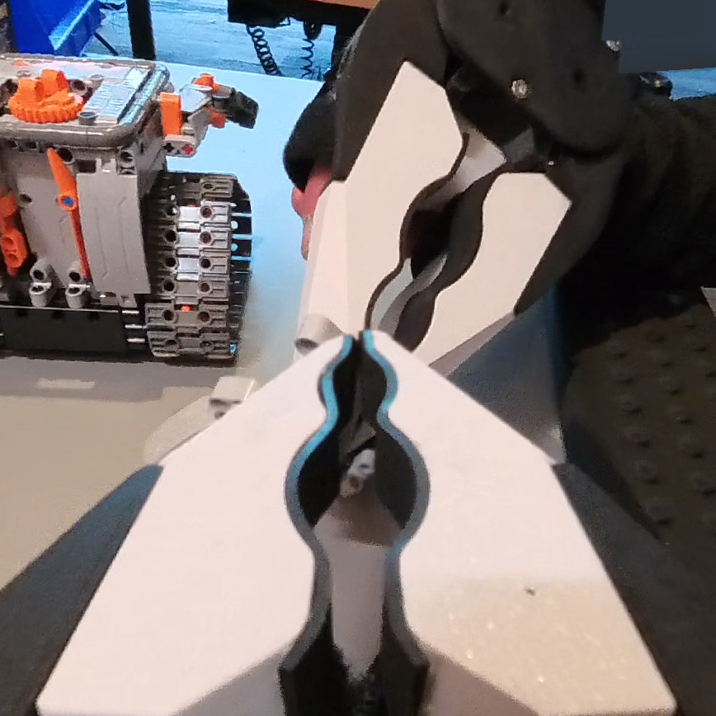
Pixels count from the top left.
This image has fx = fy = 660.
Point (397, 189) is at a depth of 18 cm.
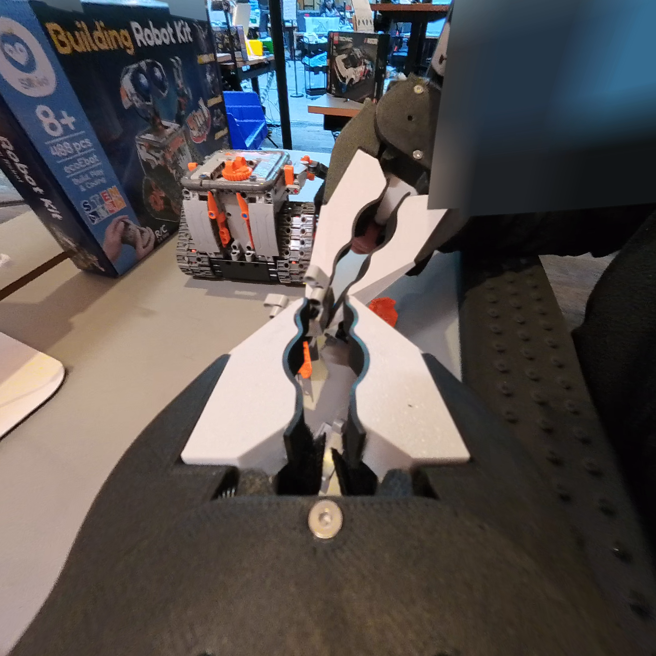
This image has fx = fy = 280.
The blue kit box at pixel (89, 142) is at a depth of 27 cm.
